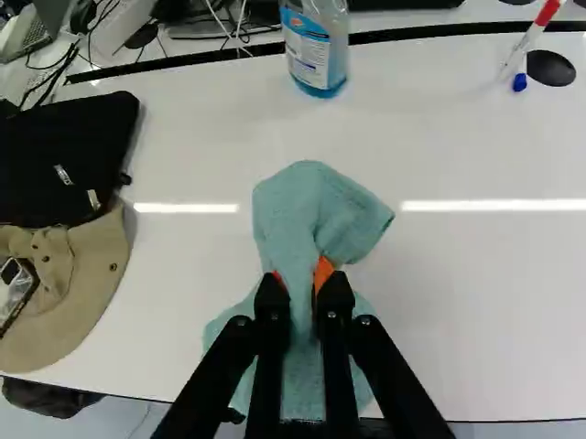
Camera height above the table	0.298m
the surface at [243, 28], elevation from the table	0.018m
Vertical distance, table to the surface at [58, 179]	0.052m
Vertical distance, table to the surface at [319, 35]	0.097m
